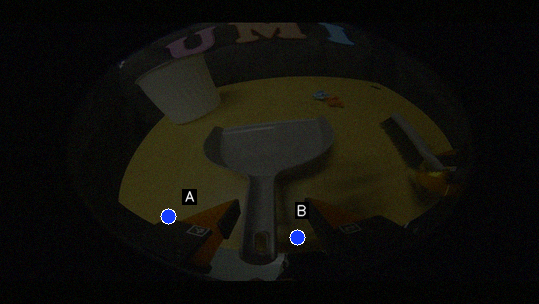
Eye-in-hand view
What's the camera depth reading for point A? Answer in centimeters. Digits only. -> 16.2
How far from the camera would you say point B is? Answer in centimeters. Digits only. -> 13.1
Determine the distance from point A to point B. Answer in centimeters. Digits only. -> 21.0
